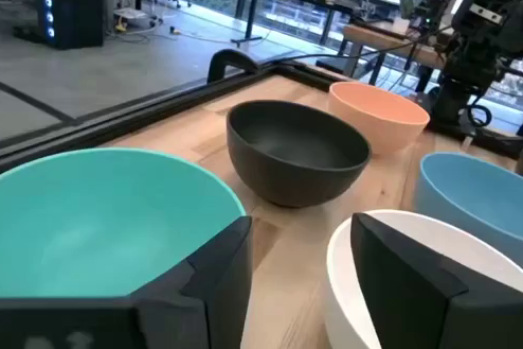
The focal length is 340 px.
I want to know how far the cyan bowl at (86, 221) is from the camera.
23.6 cm
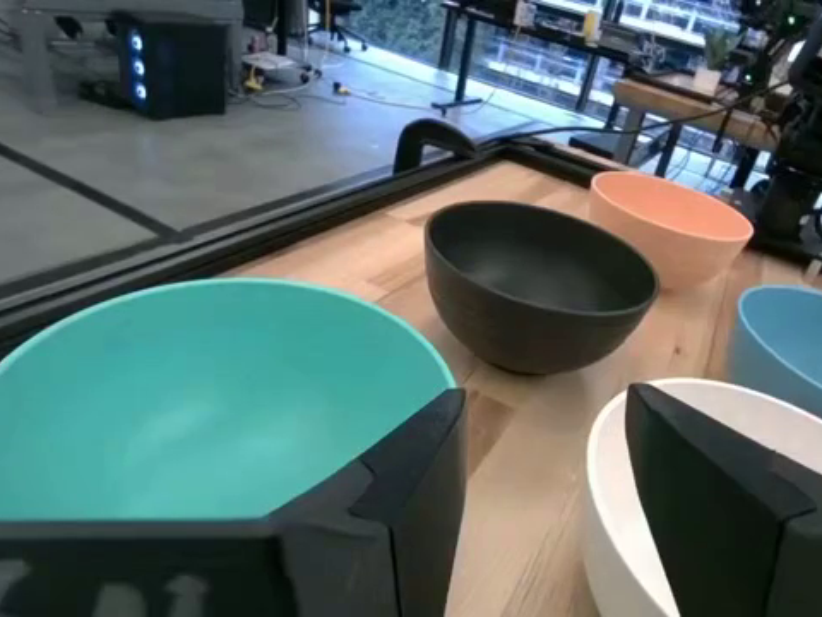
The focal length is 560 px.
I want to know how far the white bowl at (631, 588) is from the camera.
17.0 cm
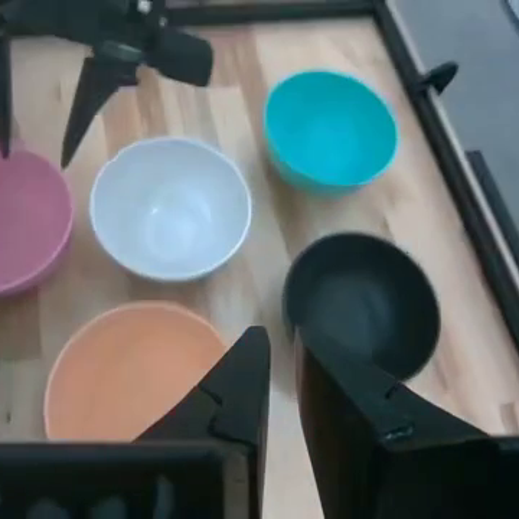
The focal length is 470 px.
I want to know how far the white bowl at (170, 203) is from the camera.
49.8 cm
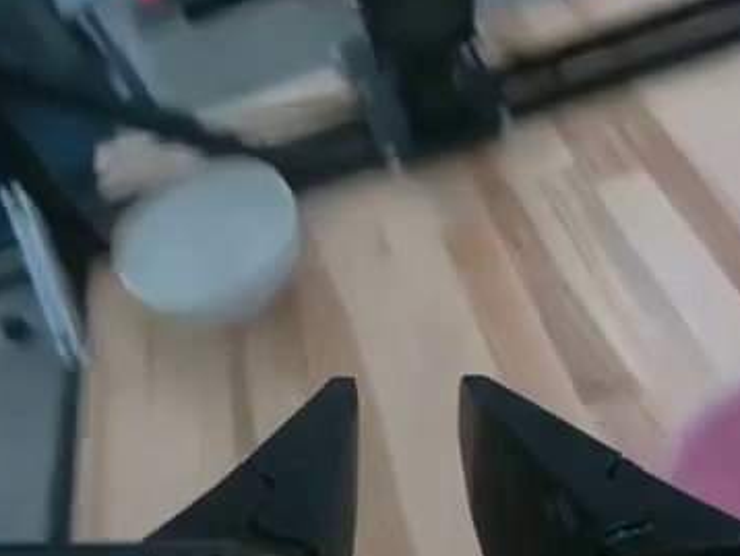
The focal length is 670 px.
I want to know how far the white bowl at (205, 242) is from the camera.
56.1 cm
